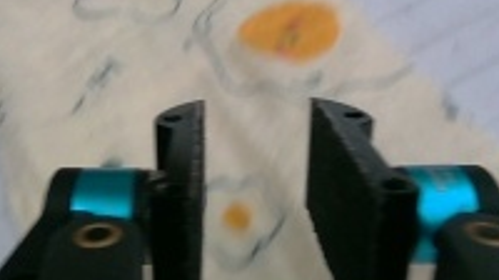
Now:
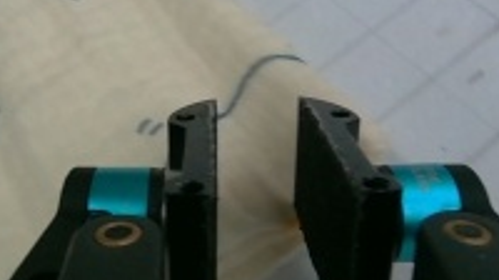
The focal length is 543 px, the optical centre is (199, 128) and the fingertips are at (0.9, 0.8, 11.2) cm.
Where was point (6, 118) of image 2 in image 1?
[292, 224]
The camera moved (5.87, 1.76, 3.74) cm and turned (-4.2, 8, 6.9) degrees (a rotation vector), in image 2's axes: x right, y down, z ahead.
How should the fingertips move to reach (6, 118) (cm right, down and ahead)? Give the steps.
Match in image 1: (292, 224)
Lens distortion: small
Corrected for the turn = (292, 224) rotated by (4.2, -8, -6.9) degrees = (223, 175)
Shift in x = 223 − 6 = 217 px
Pixels from centre = 223 − 199 = 24 px
Depth = (focal length × move right − pixels from centre × move ahead) / shift = (543 × 5.87 − 24 × 3.74) / 217 = (3187.41 − 89.76) / 217 = 3097.65 / 217 = 14.3 cm
Right of the camera = (x − centre x) × depth / focal length = (6 − 199) × 14.3 / 543 = -5.1 cm
Down from the camera = (y − centre y) × depth / focal length = (118 − 128) × 14.3 / 543 = -0.3 cm
From the fingertips = (right, down, depth) − fingertips = (-5.1, -0.3, 14.3) − (0.9, 0.8, 11.2) = (-6.0, -1.1, 3.1) cm
Would closing now pinch that exact spot? no
